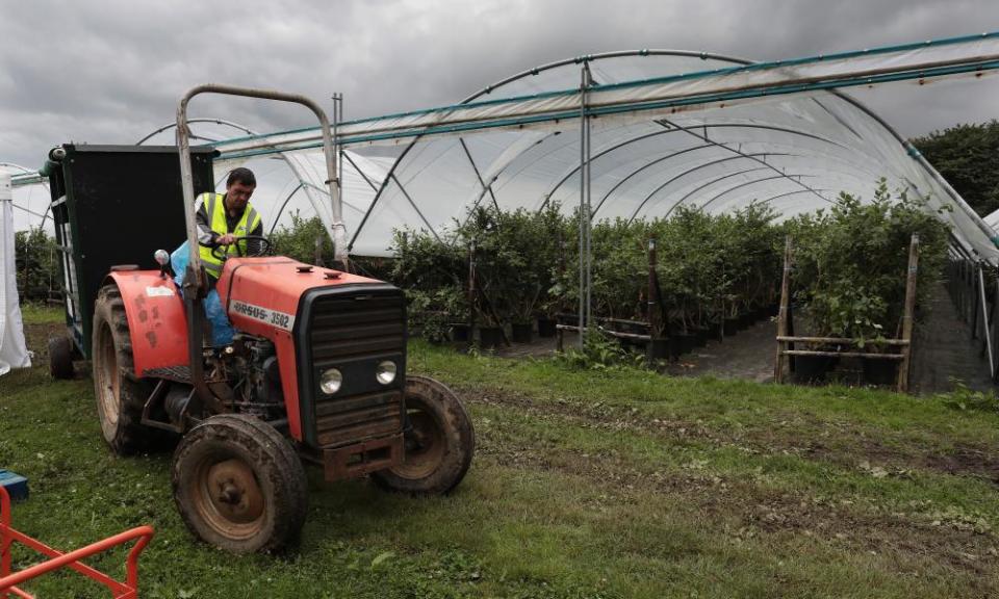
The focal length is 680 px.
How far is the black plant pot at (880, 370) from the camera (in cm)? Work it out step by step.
Opposite edges: (862, 372), (898, 372)
Actual span ≈ 37.9 cm
Apparent span = 898 - 862 = 36 px
Depth = focal length * actual span / apparent span = 680 * 37.9 / 36 = 715.9 cm
